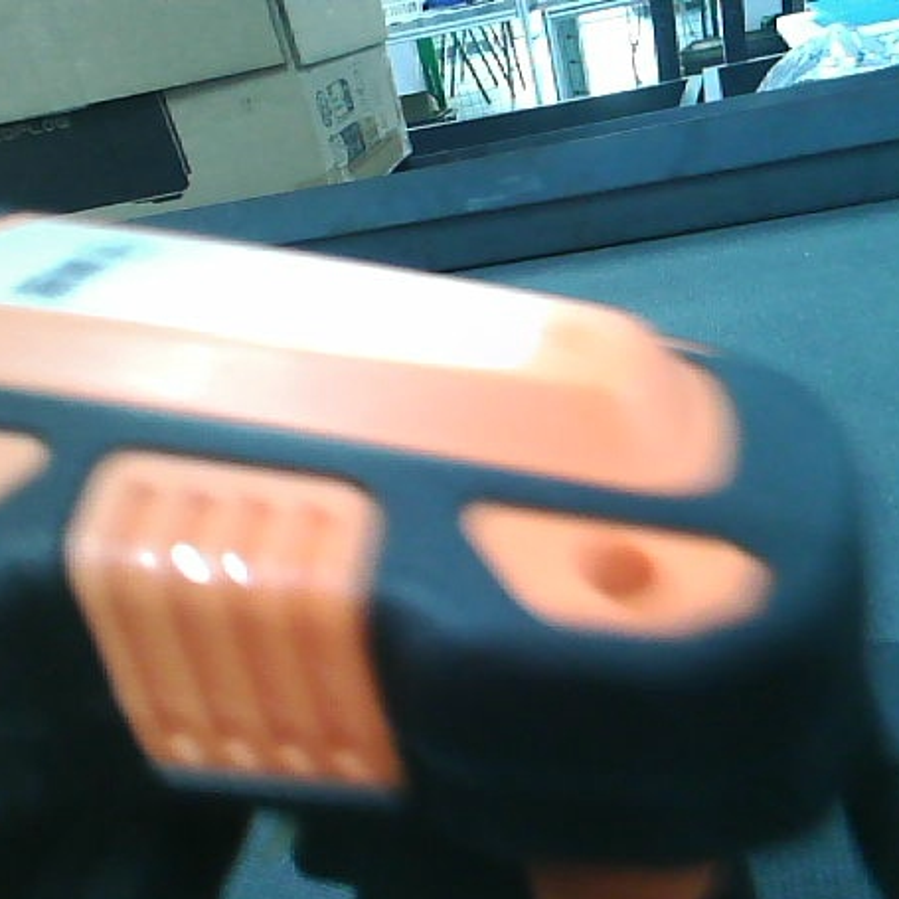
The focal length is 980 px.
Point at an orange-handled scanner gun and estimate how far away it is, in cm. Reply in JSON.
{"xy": [330, 542], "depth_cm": 6.6}
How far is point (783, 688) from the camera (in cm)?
7.5
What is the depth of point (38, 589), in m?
0.064
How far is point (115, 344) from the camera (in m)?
0.079
